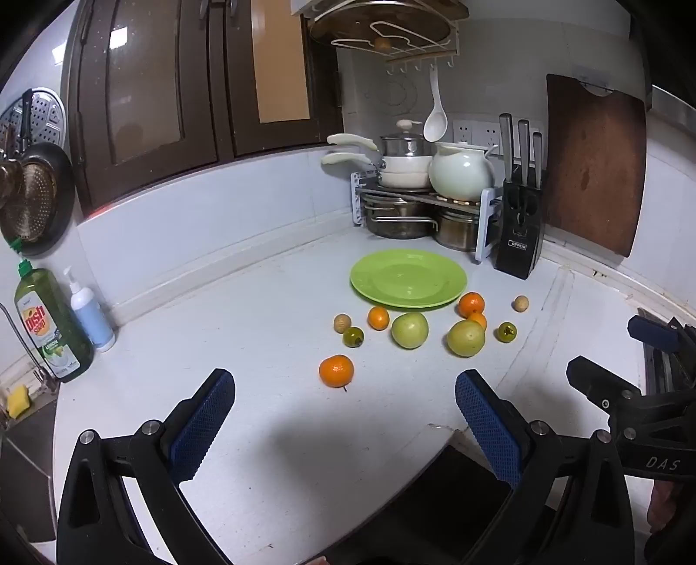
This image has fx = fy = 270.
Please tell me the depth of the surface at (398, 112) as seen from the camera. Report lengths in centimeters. 62.6 centimeters.
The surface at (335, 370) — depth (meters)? 0.293 meters.
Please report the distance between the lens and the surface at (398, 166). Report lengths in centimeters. 60.6 centimeters.
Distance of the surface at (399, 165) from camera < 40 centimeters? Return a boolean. False
